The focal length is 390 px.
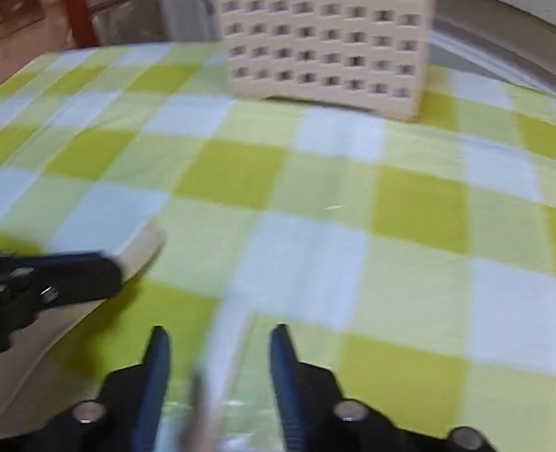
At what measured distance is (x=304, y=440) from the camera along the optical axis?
0.074 m

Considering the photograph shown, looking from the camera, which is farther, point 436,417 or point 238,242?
point 238,242

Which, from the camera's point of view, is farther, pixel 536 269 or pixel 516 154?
pixel 516 154

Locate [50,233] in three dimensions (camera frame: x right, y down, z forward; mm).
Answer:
(-133, 4, 204)

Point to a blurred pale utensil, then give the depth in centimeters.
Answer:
(203, 435), 13.0 centimeters

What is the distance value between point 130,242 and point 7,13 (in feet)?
18.966

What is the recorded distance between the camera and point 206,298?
0.173 m

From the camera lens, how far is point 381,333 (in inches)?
6.26

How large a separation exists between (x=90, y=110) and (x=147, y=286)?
205 mm

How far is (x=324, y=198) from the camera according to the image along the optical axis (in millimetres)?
214

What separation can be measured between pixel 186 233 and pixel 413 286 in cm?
11.6

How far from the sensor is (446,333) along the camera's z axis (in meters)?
0.157

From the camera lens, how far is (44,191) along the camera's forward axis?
0.757 feet

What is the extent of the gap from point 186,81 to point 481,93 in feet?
0.855

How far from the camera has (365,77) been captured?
0.813 feet

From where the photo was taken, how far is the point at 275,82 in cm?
27.3

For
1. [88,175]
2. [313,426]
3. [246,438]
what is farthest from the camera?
[88,175]

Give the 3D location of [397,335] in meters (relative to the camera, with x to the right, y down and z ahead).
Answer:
(0.052, 0.046, 0.158)
